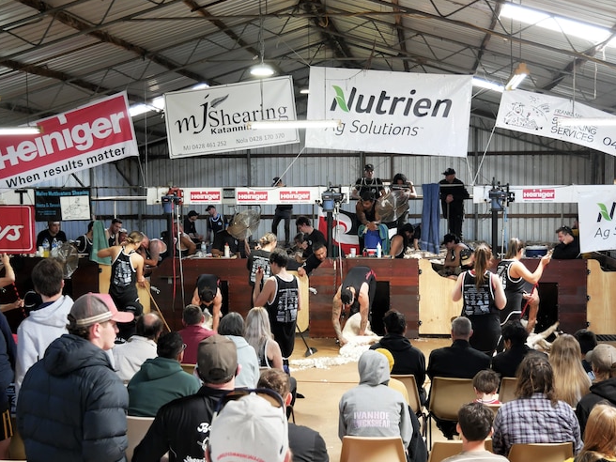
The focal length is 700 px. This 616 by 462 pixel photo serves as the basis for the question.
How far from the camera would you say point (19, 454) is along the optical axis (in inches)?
172

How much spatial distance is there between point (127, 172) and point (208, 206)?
17.9ft

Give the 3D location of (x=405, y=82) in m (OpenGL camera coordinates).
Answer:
(1.31, 2.01, -9.47)

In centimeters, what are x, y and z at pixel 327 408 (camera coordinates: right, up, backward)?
(20, -183, -718)

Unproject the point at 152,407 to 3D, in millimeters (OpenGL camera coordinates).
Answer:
(-836, -949, -3796)

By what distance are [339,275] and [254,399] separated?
28.0 ft

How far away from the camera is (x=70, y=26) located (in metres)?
11.5

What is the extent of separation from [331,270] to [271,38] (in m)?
7.27

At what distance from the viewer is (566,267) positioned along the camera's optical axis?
1032 centimetres

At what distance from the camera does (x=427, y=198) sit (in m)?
11.4

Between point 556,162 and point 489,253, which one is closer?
point 489,253

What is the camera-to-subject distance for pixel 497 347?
273 inches

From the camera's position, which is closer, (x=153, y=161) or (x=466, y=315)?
(x=466, y=315)

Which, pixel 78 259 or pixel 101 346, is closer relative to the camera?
pixel 101 346

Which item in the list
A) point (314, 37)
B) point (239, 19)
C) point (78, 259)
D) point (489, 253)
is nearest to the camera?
point (489, 253)

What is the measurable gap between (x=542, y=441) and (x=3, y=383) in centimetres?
294

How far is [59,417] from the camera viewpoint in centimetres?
265

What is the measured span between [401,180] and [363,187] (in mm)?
692

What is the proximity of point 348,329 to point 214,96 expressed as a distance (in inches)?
151

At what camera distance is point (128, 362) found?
187 inches

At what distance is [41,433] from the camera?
2.68m

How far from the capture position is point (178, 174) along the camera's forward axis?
22900 mm

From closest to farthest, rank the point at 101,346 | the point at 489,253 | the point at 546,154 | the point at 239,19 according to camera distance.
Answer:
1. the point at 101,346
2. the point at 489,253
3. the point at 239,19
4. the point at 546,154
